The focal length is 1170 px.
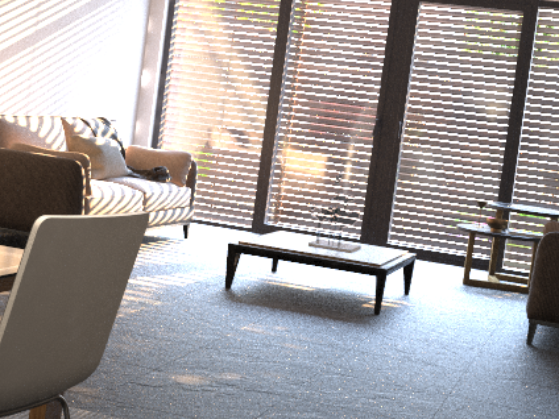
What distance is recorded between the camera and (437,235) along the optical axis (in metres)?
10.6

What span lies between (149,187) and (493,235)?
2.69 metres

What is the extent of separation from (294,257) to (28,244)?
5.04 meters

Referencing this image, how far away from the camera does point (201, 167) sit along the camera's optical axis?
1119 centimetres

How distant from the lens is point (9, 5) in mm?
8579

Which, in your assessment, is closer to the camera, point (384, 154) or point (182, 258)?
point (182, 258)

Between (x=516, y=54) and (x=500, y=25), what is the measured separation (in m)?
0.30

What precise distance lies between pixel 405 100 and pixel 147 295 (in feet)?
14.3

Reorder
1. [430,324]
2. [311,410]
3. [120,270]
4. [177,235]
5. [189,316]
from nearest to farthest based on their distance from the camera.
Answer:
[120,270] < [311,410] < [189,316] < [430,324] < [177,235]

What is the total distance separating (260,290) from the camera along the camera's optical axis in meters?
7.64

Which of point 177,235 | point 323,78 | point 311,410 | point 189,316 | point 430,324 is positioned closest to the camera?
point 311,410

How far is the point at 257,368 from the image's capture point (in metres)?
5.40

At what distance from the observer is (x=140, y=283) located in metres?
7.29

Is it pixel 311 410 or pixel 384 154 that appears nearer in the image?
pixel 311 410

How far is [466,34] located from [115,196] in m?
3.85

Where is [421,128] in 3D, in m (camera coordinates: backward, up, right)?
(-10.58, 0.74, 1.28)

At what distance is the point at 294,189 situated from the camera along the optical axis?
10935 millimetres

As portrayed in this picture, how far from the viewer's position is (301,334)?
20.8ft

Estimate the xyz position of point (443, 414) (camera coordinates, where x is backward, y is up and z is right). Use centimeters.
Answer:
(-500, -87, 70)

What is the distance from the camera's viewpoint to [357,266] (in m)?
7.31

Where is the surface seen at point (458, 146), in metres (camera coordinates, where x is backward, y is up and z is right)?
(-10.50, 0.56, 1.60)

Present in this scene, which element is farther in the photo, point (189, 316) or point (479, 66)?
point (479, 66)

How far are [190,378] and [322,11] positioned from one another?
6.34m
